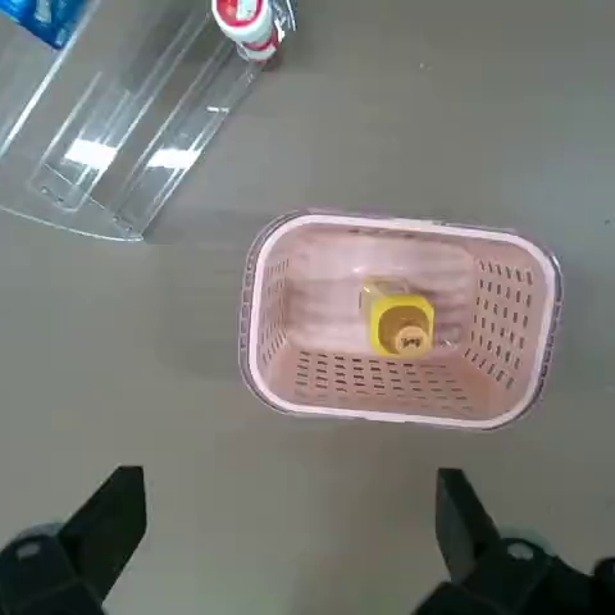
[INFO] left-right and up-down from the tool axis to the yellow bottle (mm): right by 75, up by 11
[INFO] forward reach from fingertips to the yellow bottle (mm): 302
